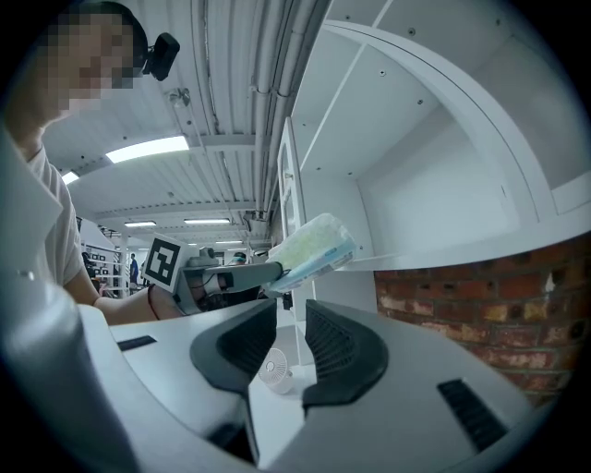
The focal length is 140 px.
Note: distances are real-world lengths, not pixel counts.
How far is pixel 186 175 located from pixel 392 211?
2.932 meters

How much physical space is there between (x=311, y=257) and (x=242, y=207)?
337.2cm

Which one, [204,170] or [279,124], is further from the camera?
[204,170]

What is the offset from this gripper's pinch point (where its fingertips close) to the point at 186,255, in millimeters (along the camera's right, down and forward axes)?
(-135, -23, 51)

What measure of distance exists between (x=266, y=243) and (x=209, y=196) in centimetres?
176.0

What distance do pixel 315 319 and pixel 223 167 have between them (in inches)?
101.84

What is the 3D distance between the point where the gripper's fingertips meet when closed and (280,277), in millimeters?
88

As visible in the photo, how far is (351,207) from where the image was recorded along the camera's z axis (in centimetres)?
47.3

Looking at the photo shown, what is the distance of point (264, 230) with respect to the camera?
12.338 ft

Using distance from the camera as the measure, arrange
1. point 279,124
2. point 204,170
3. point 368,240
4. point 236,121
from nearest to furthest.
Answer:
point 368,240 < point 279,124 < point 236,121 < point 204,170

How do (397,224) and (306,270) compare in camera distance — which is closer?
(306,270)

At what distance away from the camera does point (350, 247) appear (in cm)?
16.3

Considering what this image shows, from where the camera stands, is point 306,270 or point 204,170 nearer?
point 306,270

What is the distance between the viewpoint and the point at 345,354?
0.198 feet

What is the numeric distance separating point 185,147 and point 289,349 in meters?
2.099

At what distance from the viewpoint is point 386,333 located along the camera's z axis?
5.5cm

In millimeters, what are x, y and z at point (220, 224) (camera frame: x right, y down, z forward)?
(-2022, -238, 3554)

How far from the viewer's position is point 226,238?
154.00 inches

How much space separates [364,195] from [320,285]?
362 mm

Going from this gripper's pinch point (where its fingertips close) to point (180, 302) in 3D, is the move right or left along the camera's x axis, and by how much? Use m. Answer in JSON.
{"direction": "left", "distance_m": 0.130}

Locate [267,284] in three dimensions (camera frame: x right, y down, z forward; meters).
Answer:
(-0.039, 0.074, 0.194)

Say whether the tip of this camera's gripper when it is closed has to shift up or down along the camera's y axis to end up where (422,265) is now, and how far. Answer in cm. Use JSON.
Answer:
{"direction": "up", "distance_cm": 2.1}

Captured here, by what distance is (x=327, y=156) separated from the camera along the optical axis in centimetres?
38.2

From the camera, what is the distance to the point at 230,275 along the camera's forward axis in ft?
0.537

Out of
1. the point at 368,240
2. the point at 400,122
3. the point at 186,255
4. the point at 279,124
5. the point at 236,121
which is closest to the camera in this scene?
the point at 186,255

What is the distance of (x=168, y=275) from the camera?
132mm

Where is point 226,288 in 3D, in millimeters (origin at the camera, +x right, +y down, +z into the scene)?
(-87, 72, 163)
